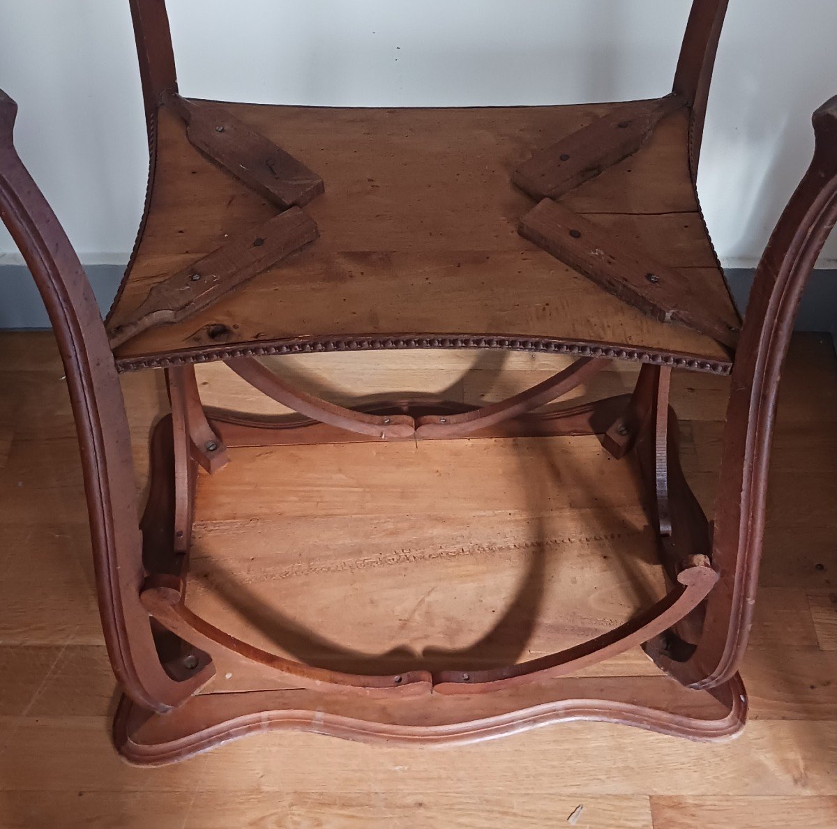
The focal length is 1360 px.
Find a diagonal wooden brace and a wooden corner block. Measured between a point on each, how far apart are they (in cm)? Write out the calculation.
Diagonal wooden brace: at (598, 645), depth ~ 116.7 cm
Wooden corner block: at (621, 269), depth ~ 102.4 cm
Difference in the image plane ~ 30.7 cm
Depth difference = 116.7 - 102.4 = 14.3 cm
Total distance = sqrt(difference in the image plane**2 + depth difference**2) = sqrt(30.7**2 + 14.3**2) = 33.9 cm
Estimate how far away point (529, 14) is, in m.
1.335
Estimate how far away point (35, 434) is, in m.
1.478
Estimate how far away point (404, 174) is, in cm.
112.4
